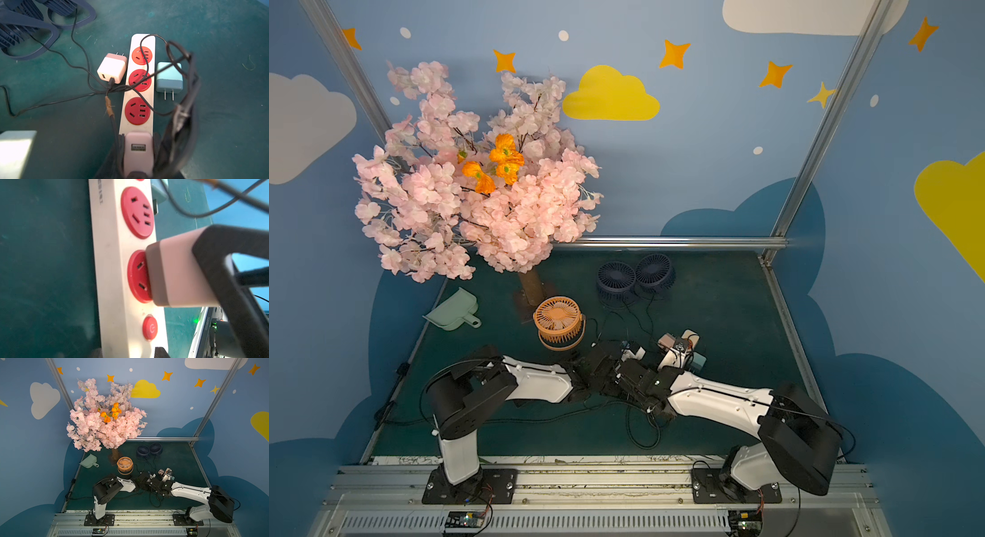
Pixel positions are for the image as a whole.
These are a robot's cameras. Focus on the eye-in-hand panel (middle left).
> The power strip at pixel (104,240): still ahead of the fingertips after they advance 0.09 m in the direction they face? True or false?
false
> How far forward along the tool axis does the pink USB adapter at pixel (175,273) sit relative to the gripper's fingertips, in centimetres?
The approach-axis offset between the TCP and the pink USB adapter at pixel (175,273) is 1.5 cm.
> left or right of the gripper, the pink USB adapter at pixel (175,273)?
To reach the pink USB adapter at pixel (175,273), the hand has to go right.
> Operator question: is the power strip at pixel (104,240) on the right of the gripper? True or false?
false
